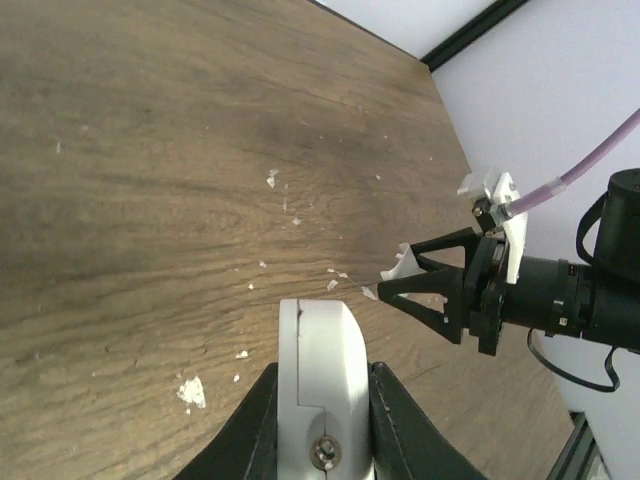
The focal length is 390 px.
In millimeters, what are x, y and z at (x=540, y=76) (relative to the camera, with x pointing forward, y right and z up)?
(693, 387, 298)

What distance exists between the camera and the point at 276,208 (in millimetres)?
352

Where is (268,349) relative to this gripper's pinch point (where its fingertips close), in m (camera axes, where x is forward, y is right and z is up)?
(0.198, -0.042, -0.045)

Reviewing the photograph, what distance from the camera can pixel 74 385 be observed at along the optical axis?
20.4 cm

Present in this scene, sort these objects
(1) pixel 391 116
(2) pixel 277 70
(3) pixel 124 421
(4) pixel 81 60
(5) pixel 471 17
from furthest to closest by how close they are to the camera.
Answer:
(5) pixel 471 17
(1) pixel 391 116
(2) pixel 277 70
(4) pixel 81 60
(3) pixel 124 421

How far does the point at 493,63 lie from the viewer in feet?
2.444

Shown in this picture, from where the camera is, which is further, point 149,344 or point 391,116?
point 391,116

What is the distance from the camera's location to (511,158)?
0.727m

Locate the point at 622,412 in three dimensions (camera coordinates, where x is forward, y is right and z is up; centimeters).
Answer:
(63.5, 48.9, -27.7)

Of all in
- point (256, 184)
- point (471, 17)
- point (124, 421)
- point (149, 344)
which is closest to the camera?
point (124, 421)

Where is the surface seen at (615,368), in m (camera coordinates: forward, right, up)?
(0.634, 0.477, -0.205)

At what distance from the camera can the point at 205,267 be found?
0.282 metres

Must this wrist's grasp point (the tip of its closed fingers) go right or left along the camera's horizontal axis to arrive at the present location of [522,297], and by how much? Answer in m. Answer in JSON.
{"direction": "right", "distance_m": 0.150}

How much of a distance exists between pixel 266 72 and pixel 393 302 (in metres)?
0.273

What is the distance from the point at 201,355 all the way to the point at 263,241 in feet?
0.355

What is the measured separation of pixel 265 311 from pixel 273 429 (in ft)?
0.783

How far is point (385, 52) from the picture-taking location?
65.9cm

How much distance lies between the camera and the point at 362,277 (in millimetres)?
399

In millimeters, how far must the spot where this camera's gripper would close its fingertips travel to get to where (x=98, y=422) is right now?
173

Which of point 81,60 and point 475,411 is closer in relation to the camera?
point 81,60

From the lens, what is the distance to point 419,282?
0.318 m

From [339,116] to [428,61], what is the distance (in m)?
0.437

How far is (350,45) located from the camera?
578mm

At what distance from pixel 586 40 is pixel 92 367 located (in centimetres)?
82.0

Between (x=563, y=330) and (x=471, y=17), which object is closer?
(x=563, y=330)

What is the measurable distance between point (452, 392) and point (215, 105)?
15.15 inches

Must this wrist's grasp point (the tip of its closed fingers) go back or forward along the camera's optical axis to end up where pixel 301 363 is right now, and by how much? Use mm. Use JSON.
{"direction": "back", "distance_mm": 19}
